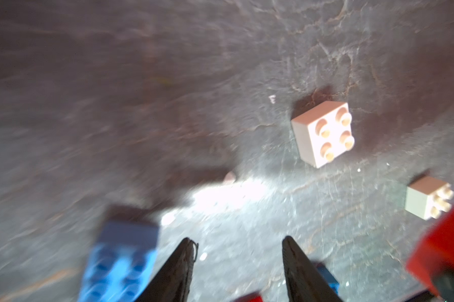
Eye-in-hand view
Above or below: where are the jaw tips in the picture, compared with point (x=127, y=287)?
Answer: above
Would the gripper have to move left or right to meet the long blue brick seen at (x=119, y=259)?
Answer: left
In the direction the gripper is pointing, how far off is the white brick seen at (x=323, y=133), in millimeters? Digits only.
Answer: 41
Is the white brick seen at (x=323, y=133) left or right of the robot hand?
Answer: right
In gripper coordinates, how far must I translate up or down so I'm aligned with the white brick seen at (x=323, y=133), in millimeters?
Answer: up by 46
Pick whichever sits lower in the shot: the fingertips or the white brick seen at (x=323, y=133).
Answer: the fingertips
